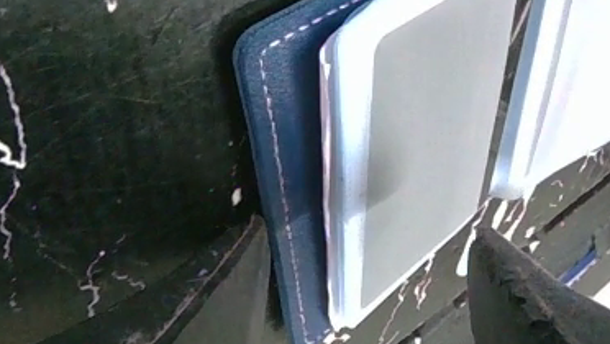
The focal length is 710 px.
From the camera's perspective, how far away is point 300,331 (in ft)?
0.59

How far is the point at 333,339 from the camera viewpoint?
0.695 ft

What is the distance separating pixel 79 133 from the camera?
0.356 feet

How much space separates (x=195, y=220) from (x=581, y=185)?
8.34 inches

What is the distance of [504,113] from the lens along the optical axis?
0.608 ft

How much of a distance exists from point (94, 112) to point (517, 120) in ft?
0.39

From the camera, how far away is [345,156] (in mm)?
138

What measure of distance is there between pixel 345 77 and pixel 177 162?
33 mm

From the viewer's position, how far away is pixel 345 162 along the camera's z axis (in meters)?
0.14

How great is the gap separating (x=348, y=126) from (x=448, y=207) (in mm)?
63

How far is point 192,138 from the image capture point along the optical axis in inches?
4.92

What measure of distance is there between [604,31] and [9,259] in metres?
0.15

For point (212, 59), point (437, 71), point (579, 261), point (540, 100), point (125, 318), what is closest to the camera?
point (125, 318)

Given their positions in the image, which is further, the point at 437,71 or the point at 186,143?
the point at 437,71

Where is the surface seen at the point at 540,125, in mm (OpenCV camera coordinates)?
(67, -13, 196)

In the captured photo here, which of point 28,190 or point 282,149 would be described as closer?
point 28,190

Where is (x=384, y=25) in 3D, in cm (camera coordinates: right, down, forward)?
(1.4, -2.6, 12.5)

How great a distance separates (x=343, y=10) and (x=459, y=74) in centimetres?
4.0

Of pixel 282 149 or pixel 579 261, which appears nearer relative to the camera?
pixel 282 149

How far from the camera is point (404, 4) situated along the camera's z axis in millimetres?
125

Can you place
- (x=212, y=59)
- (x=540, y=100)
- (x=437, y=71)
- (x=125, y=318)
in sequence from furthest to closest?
(x=540, y=100), (x=437, y=71), (x=212, y=59), (x=125, y=318)

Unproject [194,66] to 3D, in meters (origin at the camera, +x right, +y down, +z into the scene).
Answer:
(-0.017, -0.017, 0.115)

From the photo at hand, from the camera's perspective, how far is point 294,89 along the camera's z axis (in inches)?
4.98
